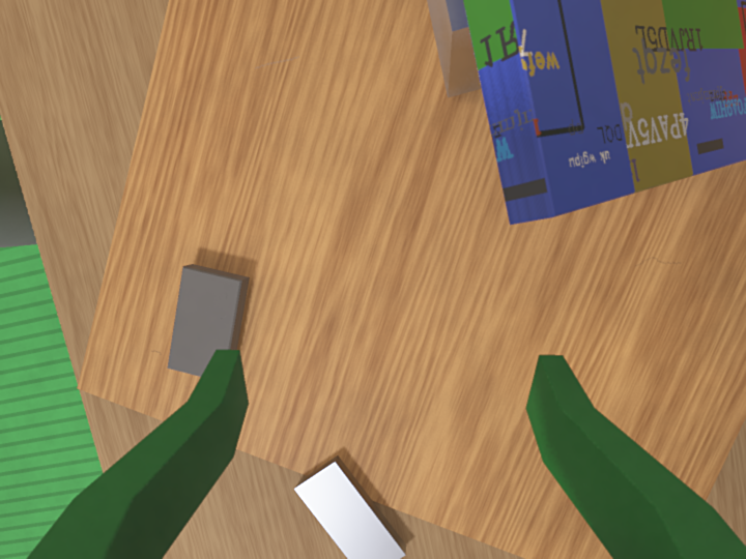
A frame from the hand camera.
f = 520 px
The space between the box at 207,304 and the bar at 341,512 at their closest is 67 mm.
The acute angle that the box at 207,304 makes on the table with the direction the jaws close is 79°.
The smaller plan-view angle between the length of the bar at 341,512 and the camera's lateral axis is 53°.
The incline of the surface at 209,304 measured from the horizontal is 0°.
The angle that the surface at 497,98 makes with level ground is 47°.
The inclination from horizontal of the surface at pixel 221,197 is 0°.
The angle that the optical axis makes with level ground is 79°.
